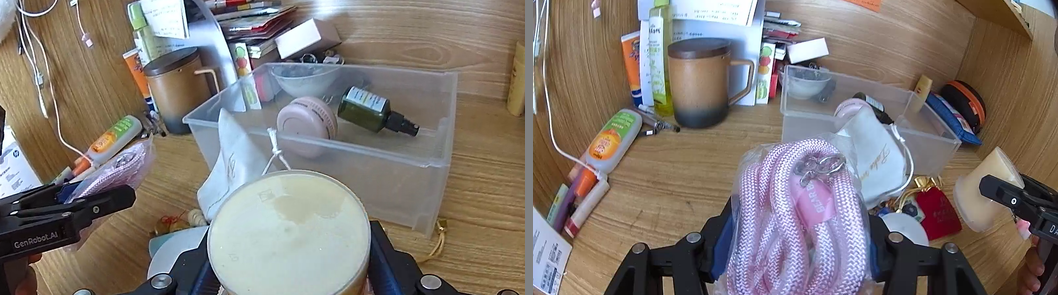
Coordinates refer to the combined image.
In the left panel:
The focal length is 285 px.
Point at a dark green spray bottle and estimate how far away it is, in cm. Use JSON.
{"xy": [372, 111], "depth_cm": 29.7}
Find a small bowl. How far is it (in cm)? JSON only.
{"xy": [305, 81], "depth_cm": 37.1}
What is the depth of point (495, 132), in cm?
29.1
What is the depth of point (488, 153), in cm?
26.5
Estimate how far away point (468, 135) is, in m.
0.296
